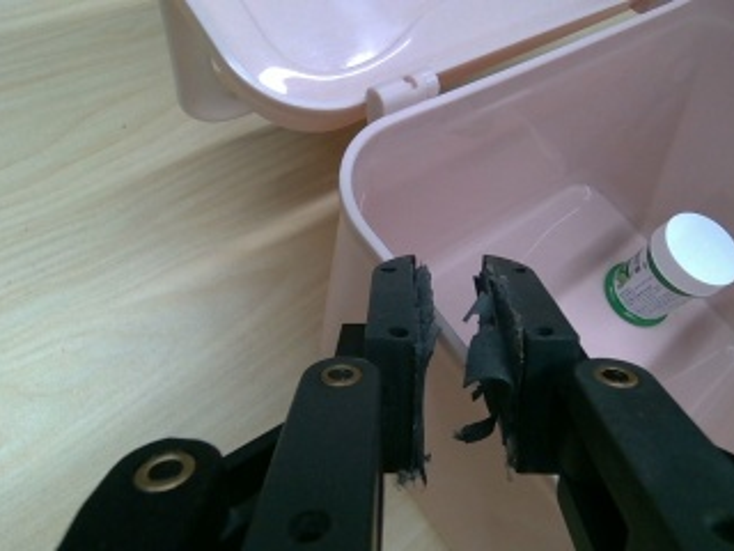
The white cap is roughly 1.5 inches across.
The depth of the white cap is 9.1 inches.
